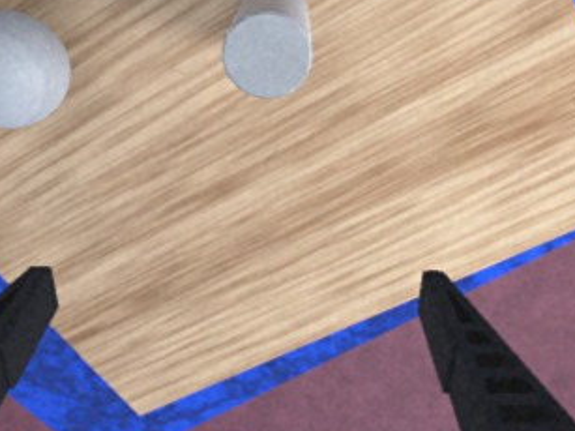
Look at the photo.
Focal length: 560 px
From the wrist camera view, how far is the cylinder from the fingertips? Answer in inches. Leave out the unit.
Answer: 4.3
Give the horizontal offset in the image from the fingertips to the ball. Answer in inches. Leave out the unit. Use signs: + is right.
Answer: -4.4
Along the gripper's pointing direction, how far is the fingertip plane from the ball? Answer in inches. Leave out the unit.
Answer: 5.1
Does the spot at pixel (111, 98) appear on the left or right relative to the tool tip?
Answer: left
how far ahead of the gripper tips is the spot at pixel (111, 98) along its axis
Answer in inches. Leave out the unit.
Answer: 7.2
